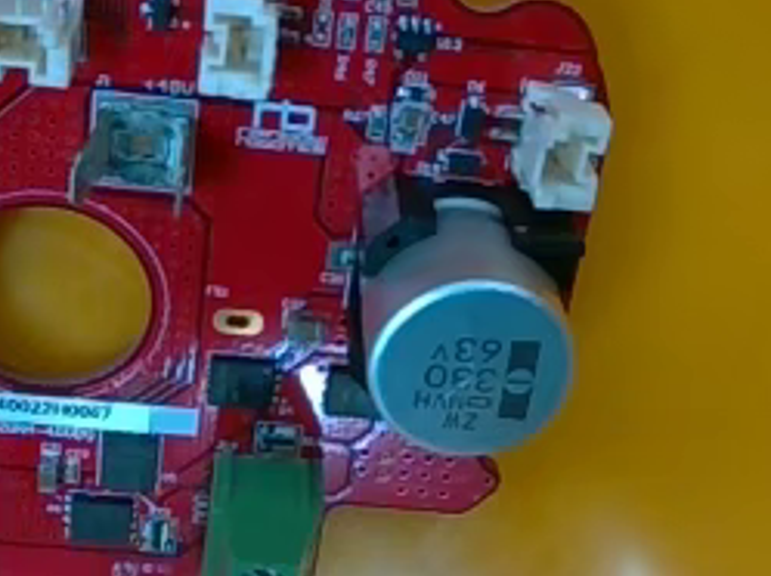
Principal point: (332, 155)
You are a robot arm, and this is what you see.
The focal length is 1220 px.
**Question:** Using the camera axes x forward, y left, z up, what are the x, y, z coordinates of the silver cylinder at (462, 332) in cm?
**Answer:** (8.9, -1.0, -1.3)

